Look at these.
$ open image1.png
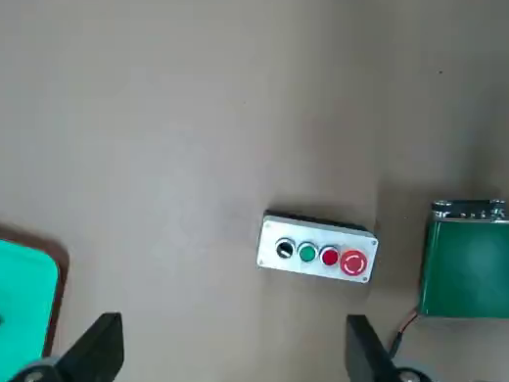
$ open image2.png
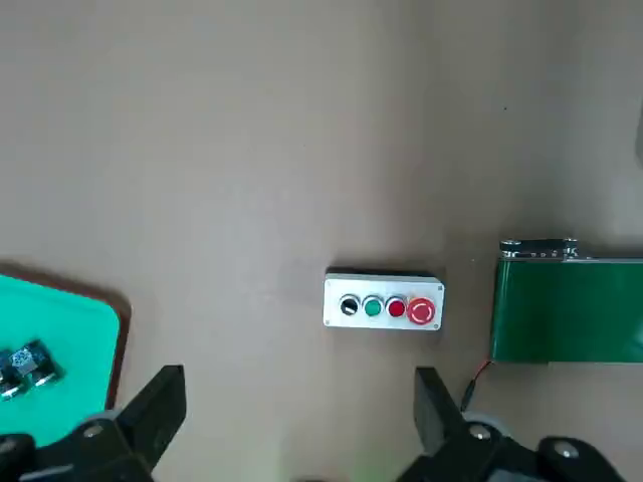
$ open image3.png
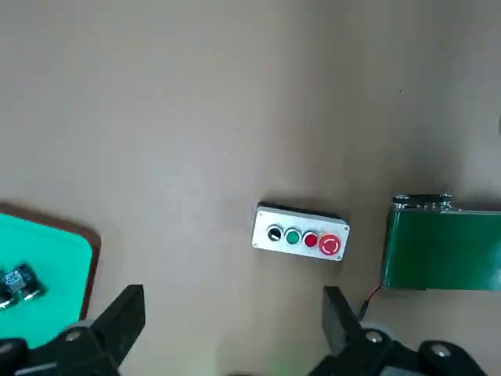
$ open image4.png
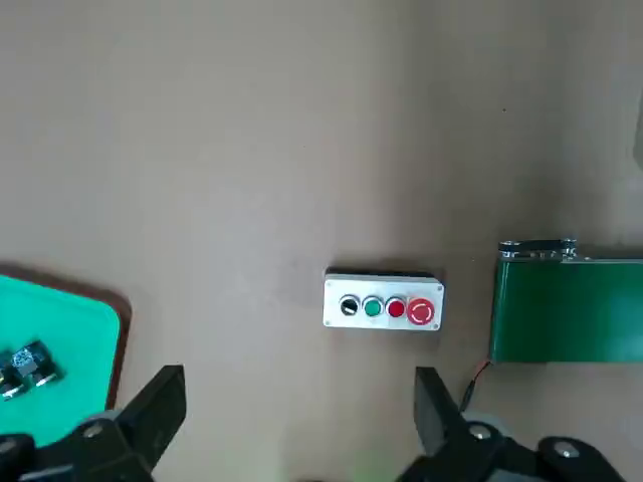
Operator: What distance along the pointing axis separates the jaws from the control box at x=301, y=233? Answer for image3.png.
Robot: roughly 39.3 centimetres
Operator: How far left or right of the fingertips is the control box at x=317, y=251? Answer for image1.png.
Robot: right 9.0 centimetres
